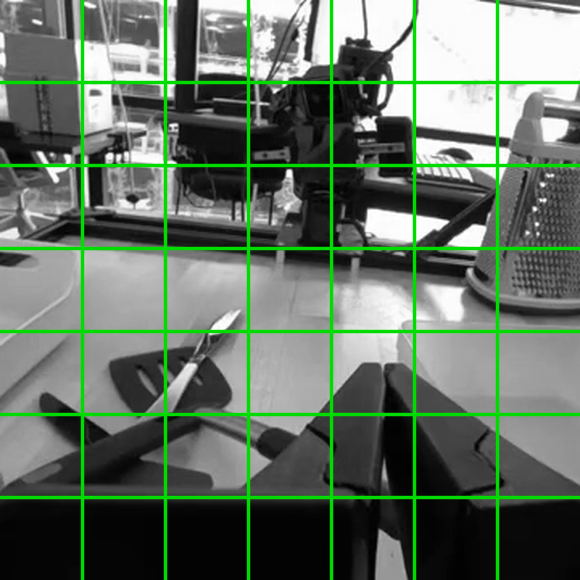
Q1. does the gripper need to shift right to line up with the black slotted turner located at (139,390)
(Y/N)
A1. N

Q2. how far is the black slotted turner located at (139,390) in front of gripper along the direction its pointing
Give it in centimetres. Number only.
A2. 26.1

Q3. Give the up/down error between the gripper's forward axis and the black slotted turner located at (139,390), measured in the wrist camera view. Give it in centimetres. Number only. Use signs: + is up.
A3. -15.4

